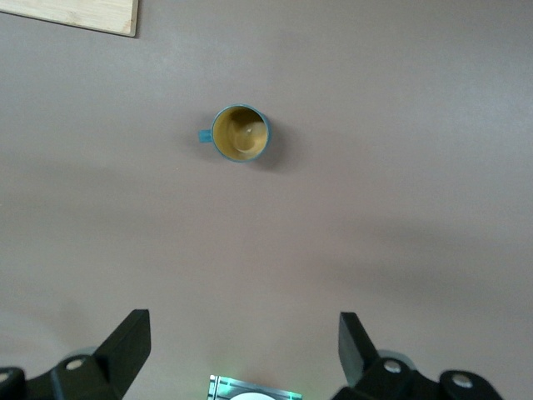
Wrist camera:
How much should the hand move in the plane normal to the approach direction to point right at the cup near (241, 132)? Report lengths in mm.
32 mm left; 130 mm up

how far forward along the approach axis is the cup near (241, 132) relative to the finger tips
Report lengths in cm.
40.3 cm

